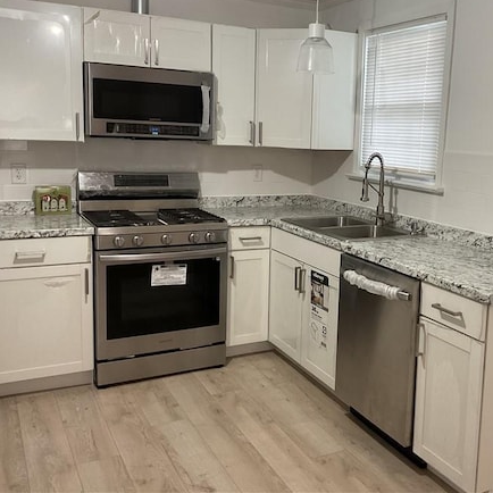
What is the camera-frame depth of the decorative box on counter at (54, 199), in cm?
354.9
